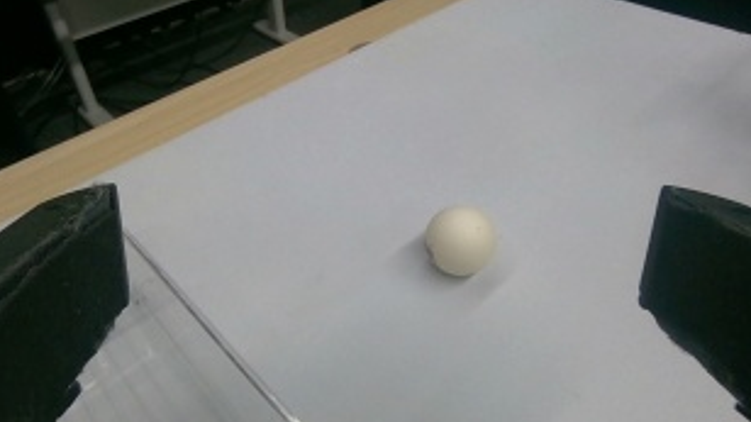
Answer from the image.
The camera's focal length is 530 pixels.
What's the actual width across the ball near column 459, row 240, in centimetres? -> about 4.4 cm
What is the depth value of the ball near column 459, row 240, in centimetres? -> about 29.2 cm
